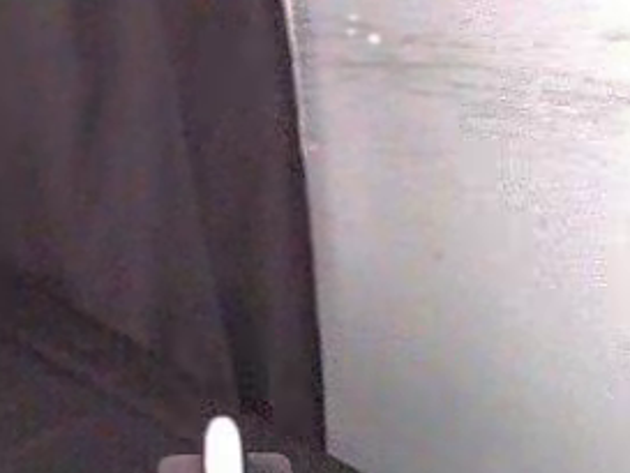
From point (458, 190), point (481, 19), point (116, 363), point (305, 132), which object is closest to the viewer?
point (116, 363)

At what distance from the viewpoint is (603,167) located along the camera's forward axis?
698 mm

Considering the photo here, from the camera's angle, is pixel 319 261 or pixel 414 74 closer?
pixel 414 74

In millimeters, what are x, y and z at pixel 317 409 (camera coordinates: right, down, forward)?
(-1, 187, 1029)

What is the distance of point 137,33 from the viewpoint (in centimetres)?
78.7

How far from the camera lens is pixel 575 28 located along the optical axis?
671 mm

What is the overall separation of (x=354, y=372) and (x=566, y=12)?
46.3 cm

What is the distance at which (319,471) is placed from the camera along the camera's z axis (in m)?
0.542

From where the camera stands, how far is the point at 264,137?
0.877 m

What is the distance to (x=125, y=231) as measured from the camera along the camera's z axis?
83.7 centimetres

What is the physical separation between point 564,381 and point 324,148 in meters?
0.294

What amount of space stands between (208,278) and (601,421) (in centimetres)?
36.8

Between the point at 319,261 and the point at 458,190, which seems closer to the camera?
the point at 458,190

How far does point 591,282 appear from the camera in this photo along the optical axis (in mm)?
743

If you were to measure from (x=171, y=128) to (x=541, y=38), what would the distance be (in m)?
0.330

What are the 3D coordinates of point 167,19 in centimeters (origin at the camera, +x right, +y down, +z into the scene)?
(-13.2, -19.5, 79.6)

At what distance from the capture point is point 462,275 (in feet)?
2.734

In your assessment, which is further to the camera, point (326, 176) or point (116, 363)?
point (326, 176)

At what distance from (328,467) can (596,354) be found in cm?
30.6

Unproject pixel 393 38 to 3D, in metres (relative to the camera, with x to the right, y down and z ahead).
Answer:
(0.066, -0.170, 0.785)

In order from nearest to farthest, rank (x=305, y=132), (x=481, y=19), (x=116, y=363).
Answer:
(x=116, y=363) < (x=481, y=19) < (x=305, y=132)

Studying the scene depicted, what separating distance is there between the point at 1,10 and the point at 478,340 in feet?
1.669

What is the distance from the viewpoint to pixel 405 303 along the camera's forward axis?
2.947 ft
